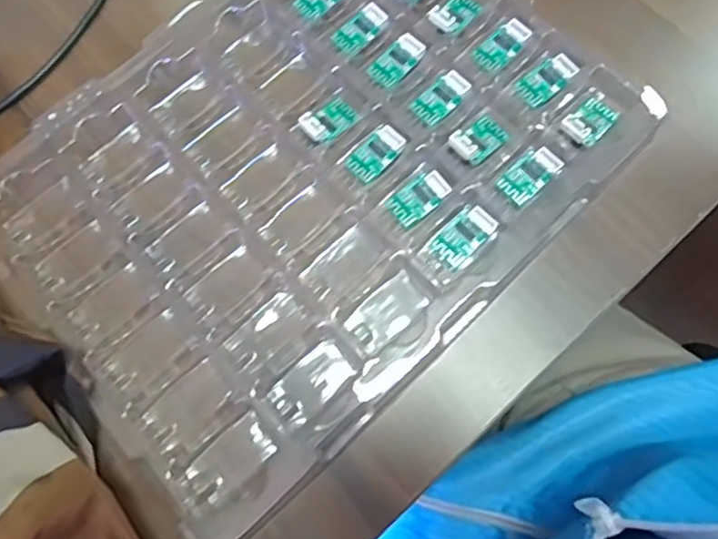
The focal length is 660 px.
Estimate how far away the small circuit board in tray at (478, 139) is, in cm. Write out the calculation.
Opposite edges: (456, 156), (497, 122)
Actual size ~ 2.6 cm
Apparent size = sqrt((497 - 456)**2 + (156 - 122)**2) = 53 px
Distance from the camera = focal length * actual size / apparent size = 660 * 2.6 / 53 = 32.4 cm
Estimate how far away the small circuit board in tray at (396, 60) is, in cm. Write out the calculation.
Opposite edges: (374, 83), (419, 40)
Actual size ~ 3.2 cm
Apparent size = sqrt((419 - 374)**2 + (83 - 40)**2) = 62 px
Distance from the camera = focal length * actual size / apparent size = 660 * 3.2 / 62 = 34.1 cm
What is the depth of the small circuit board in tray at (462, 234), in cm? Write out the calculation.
Opposite edges: (487, 212), (436, 264)
Actual size ~ 3.3 cm
Apparent size = sqrt((487 - 436)**2 + (264 - 212)**2) = 73 px
Distance from the camera = focal length * actual size / apparent size = 660 * 3.3 / 73 = 29.8 cm
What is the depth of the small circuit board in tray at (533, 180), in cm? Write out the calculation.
Opposite edges: (505, 198), (552, 152)
Actual size ~ 3.1 cm
Apparent size = sqrt((552 - 505)**2 + (198 - 152)**2) = 66 px
Distance from the camera = focal length * actual size / apparent size = 660 * 3.1 / 66 = 31.0 cm
